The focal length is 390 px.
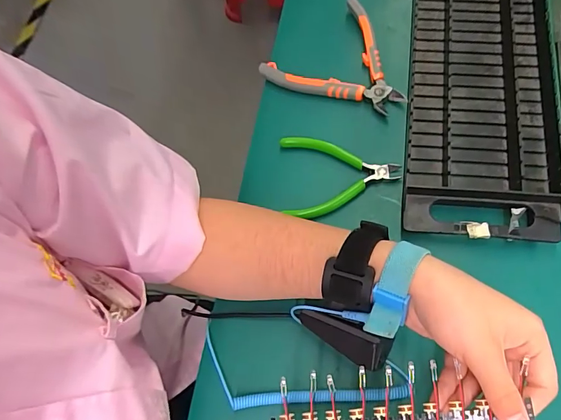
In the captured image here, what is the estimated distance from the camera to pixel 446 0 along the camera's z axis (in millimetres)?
440

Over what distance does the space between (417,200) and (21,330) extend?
28.4cm

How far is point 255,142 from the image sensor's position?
43.1cm

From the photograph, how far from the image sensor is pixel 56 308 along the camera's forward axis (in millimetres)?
225

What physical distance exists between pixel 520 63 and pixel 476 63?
45 mm

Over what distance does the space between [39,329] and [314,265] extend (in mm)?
152

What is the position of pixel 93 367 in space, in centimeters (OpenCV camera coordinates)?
(-10.2, 9.0, 23.4)

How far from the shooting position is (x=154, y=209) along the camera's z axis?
0.940 feet

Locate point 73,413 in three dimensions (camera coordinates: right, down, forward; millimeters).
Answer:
(-105, 107, 215)

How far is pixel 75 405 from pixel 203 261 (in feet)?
0.389

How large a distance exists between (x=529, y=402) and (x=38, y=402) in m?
0.264

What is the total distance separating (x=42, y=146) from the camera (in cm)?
23.6

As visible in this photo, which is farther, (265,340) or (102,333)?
(265,340)

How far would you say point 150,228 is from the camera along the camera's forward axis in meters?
0.279

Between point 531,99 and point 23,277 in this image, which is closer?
point 23,277

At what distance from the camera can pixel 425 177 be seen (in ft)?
1.186

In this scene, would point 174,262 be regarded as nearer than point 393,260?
No

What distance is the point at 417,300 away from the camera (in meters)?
0.224

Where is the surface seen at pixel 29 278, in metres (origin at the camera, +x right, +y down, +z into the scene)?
(-0.122, 0.037, 0.218)

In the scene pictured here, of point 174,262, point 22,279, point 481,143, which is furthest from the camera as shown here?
point 481,143

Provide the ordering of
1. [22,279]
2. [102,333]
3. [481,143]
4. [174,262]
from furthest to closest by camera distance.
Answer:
[481,143], [174,262], [102,333], [22,279]

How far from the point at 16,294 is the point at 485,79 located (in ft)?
1.380

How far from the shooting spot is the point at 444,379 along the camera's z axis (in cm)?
23.2
